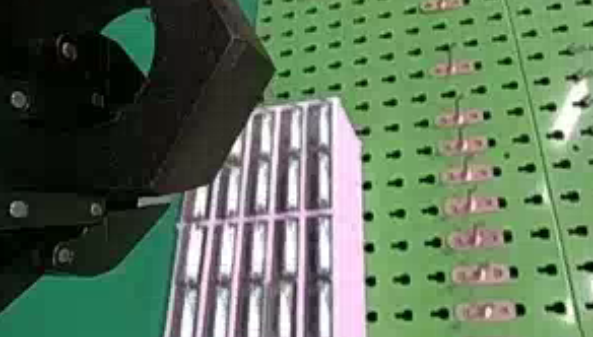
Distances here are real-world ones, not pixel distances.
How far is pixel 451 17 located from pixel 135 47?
539 mm

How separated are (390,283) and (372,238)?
0.072m

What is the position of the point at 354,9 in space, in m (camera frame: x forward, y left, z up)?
(0.855, -0.116, 0.317)

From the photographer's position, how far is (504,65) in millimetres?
695

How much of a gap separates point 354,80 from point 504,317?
45.9 cm

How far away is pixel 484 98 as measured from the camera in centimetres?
68.5

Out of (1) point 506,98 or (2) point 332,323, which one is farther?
(1) point 506,98

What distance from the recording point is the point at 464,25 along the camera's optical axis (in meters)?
0.777

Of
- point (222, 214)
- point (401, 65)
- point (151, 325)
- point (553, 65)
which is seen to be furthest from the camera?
point (401, 65)

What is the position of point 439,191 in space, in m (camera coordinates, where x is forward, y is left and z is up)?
(0.651, -0.219, -0.036)

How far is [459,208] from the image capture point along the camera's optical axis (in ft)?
2.066

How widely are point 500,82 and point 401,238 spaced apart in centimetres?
30.8

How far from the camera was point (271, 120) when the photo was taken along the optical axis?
61.9 centimetres

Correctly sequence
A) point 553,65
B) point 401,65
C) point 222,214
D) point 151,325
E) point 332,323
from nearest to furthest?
point 332,323 < point 151,325 < point 222,214 < point 553,65 < point 401,65

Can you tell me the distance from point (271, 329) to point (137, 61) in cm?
36.3

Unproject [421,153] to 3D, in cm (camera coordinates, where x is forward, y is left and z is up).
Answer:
(70.4, -20.6, 2.5)

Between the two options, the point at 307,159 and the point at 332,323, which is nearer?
the point at 332,323

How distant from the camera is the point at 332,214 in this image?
533 millimetres

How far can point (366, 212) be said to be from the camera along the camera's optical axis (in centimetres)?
67.9

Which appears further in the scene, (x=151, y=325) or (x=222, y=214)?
(x=222, y=214)

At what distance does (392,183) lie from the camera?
70.5 cm

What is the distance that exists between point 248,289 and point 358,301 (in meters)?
0.153

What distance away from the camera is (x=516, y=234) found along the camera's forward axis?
1.925 ft
